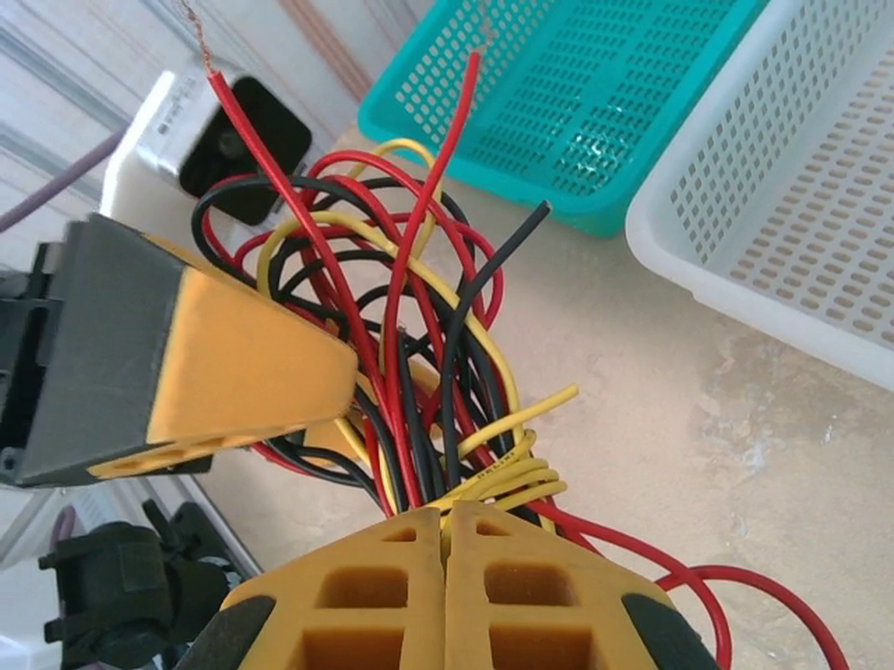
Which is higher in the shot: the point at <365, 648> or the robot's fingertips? the robot's fingertips
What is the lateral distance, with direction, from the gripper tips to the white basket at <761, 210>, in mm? right: 224 millimetres
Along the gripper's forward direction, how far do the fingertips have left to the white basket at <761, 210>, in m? 0.325 metres
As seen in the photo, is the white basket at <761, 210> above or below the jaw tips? above
